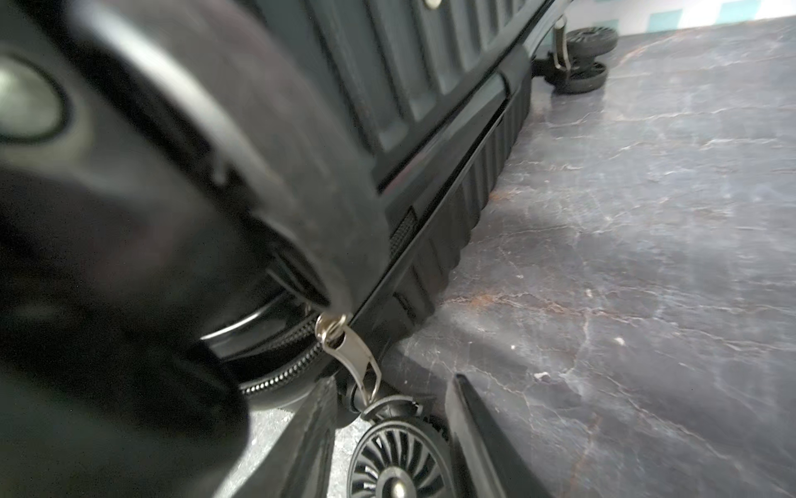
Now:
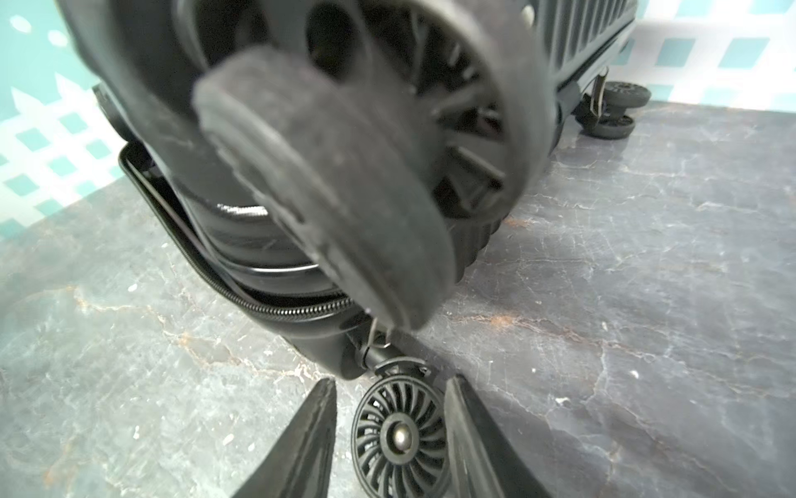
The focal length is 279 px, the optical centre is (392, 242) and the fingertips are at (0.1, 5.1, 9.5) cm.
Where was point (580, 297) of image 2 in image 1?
[564, 265]
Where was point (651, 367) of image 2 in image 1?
[639, 332]
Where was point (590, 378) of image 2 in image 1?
[571, 350]
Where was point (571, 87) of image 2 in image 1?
[517, 52]
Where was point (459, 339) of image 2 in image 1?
[439, 323]
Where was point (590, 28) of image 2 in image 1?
out of view
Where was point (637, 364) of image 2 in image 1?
[623, 329]
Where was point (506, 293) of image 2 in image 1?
[487, 270]
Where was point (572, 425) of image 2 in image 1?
[550, 400]
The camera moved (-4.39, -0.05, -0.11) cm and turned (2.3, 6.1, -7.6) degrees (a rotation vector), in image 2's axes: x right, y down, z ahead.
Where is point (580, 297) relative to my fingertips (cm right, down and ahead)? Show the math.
In image 1: (564, 265)
Lens distortion: small
With the camera's turn undone = (564, 265) rotated by (-2.3, -6.1, 7.6) degrees = (521, 294)
Disparity in x = 521 - 580 = -59 px
Pixels from centre = 521 - 392 = 129 px
Depth = (focal length * move right - pixels from centre * move ahead) / disparity = (279 * (-4.39) - 129 * (-0.11)) / (-59) = (-1224.81 - (-14.19)) / (-59) = -1210.62 / (-59) = 20.5 cm
Right of the camera: about 13.9 cm
Down from the camera: about 3.7 cm
From the fingertips = (right, down, depth) - fingertips = (13.9, 3.7, 20.5) - (0.1, 5.1, 9.5) = (13.8, -1.4, 11.0) cm
If I closed now, would that point be between the fingertips? no
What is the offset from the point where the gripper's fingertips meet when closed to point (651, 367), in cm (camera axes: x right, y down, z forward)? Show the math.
In image 1: (639, 332)
Lens distortion: small
With the camera's turn undone = (639, 332) rotated by (-2.3, -6.1, 7.6) degrees = (580, 365)
Disparity in x = 580 - 651 = -71 px
Pixels from centre = 580 - 392 = 188 px
Depth = (focal length * move right - pixels from centre * move ahead) / disparity = (279 * (-4.39) - 188 * (-0.11)) / (-71) = (-1224.81 - (-20.68)) / (-71) = -1204.13 / (-71) = 17.0 cm
Right of the camera: about 15.9 cm
Down from the camera: about 7.1 cm
From the fingertips = (right, down, depth) - fingertips = (15.9, 7.1, 17.0) - (0.1, 5.1, 9.5) = (15.8, 2.0, 7.5) cm
If I closed now, would that point be between the fingertips? no
